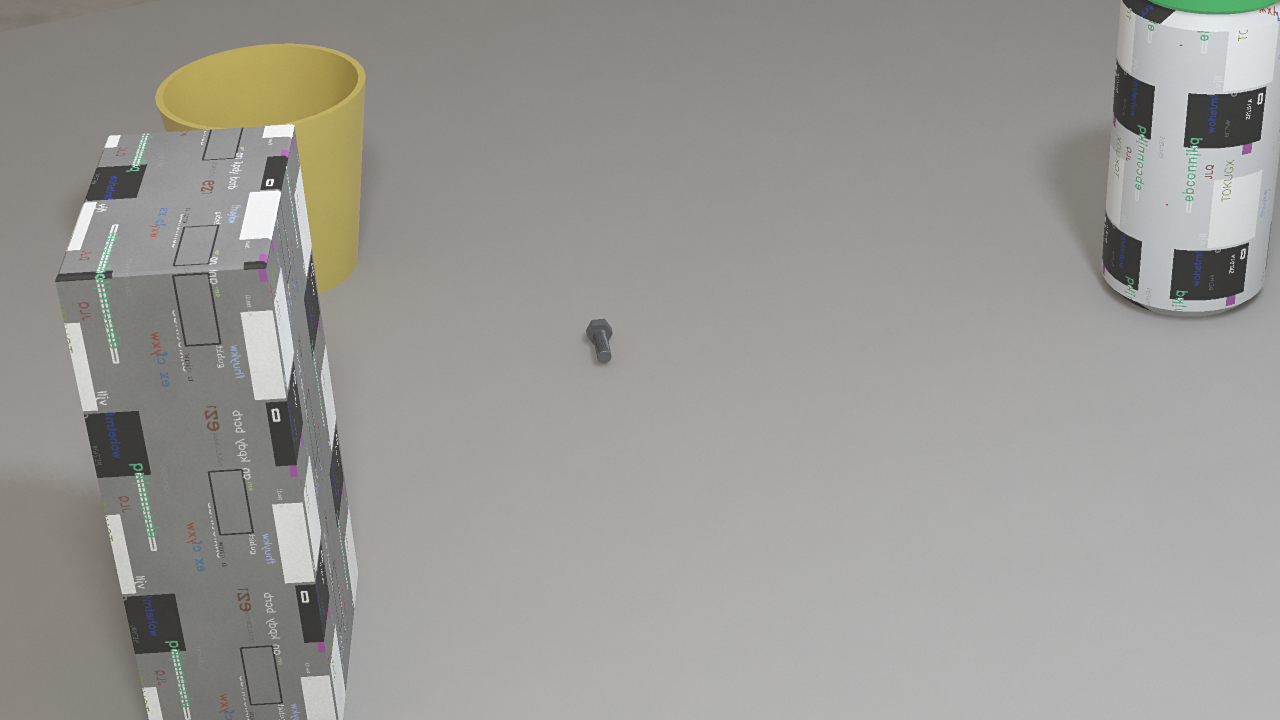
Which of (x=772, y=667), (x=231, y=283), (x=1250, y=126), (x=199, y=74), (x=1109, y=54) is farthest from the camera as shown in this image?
(x=1109, y=54)

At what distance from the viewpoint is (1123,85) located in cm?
87.5

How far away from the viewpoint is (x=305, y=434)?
2.205 ft

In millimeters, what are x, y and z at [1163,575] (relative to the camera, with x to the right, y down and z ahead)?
(181, 75, 763)

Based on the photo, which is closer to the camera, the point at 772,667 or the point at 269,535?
the point at 269,535

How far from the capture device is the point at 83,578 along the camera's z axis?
0.79 metres

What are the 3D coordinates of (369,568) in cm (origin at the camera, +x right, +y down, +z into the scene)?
(-9.7, 7.5, 78.8)

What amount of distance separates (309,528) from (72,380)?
0.911 feet

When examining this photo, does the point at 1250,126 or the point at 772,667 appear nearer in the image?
the point at 772,667

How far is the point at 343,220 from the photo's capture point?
0.95 m

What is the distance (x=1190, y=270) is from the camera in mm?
891

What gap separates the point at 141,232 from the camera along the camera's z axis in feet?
2.08

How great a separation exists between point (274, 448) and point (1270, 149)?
1.437ft

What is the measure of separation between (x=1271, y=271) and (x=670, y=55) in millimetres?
358

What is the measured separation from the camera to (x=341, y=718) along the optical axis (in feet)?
2.34

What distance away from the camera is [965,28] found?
1.17 metres

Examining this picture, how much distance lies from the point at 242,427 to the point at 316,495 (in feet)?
0.18

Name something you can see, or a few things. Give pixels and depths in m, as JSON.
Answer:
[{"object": "box", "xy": [214, 423], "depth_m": 0.640}]
